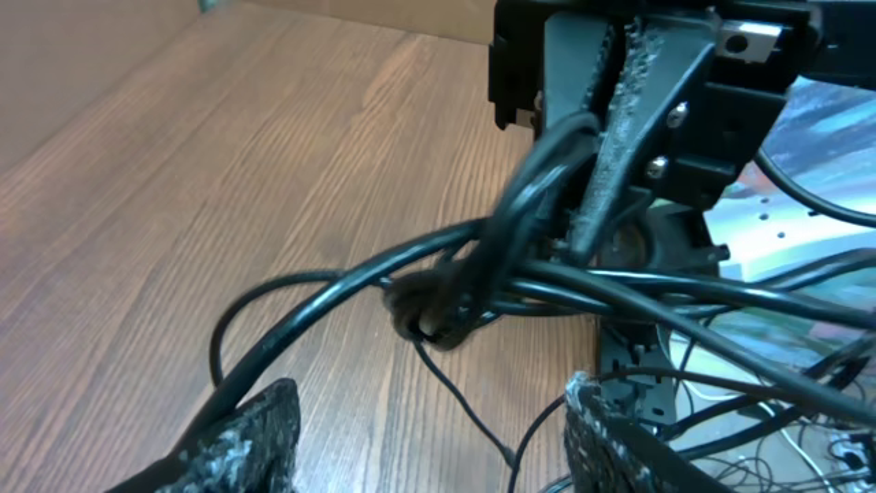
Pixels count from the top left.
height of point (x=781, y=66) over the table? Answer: It's 354 millimetres up.
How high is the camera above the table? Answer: The camera is at 420 millimetres.
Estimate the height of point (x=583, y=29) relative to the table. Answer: It's 356 millimetres up.
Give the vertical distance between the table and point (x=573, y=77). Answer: Its height is 349 millimetres.
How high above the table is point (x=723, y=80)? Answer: Its height is 346 millimetres.
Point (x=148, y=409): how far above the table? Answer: It's 0 millimetres up.
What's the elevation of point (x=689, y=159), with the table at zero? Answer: It's 321 millimetres up.
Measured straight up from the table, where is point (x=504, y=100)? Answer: It's 312 millimetres up.
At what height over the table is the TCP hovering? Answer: The tips are 325 millimetres up.
